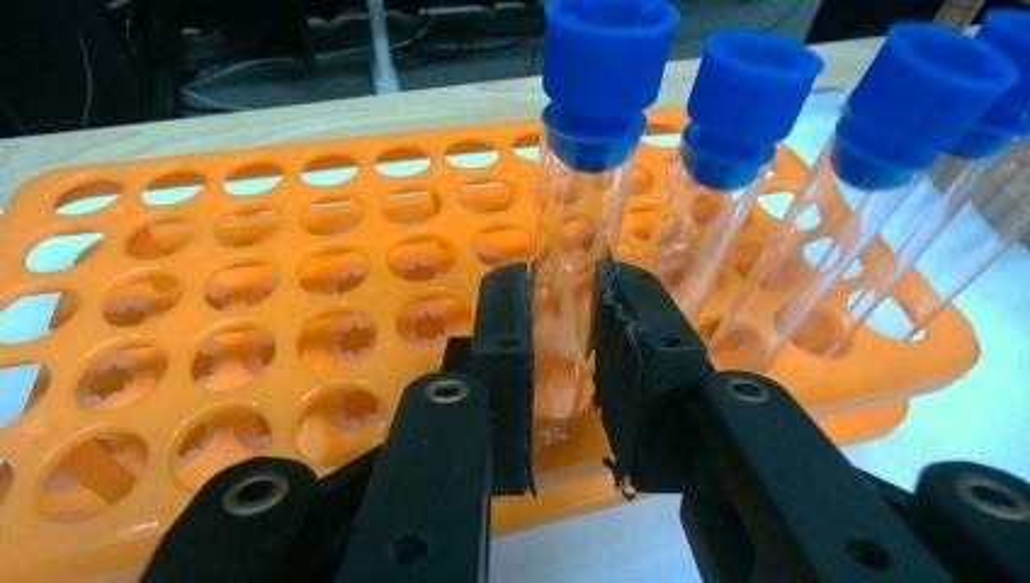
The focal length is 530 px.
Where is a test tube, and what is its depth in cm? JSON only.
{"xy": [759, 69], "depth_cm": 6.8}
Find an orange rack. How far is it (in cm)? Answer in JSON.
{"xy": [248, 280], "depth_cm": 13.5}
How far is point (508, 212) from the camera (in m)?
0.154
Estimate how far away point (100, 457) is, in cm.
10.4
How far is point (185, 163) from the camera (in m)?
0.163
